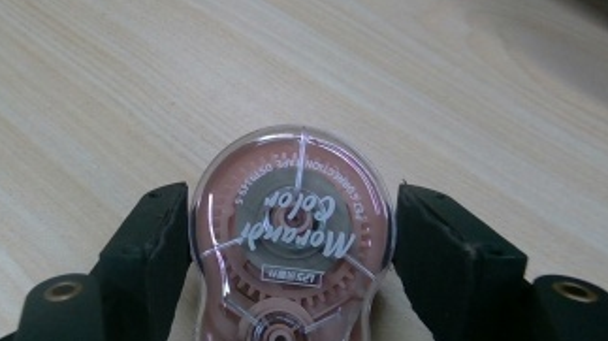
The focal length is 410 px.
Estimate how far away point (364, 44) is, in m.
0.157
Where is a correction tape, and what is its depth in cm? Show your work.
Position in the image: (292, 219)
Endpoints: (202, 270), (387, 267)
Size in the image = sqrt((387 - 202)**2 + (270 - 267)**2) = 185 px
True size ~ 3.8 cm
Depth = focal length * true size / size in the image = 410 * 3.8 / 185 = 8.4 cm
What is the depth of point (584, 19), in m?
0.164
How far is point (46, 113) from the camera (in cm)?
14.1
